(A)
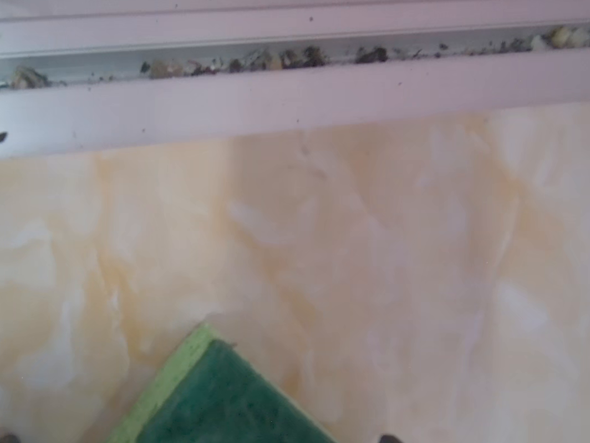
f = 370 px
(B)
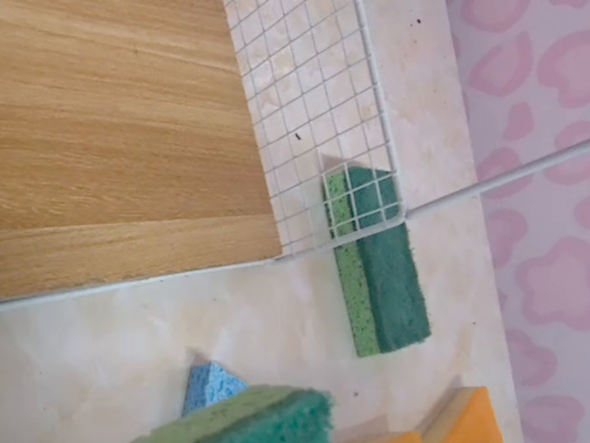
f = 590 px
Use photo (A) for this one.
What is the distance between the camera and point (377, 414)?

Maybe 12 cm.

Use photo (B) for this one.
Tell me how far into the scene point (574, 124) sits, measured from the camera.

73 cm or so.

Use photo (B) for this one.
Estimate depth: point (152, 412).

About 24 cm from the camera.

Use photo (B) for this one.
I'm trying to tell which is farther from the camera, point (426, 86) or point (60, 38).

Point (426, 86), it's more distant.

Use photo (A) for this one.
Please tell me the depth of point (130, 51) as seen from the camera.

I'd estimate 10 cm.

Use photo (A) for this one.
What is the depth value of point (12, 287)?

8 cm from the camera.

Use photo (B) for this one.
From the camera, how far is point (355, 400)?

39 cm from the camera.

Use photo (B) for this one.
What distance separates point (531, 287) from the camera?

About 72 cm from the camera.

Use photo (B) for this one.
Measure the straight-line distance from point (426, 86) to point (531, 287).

They're about 24 cm apart.

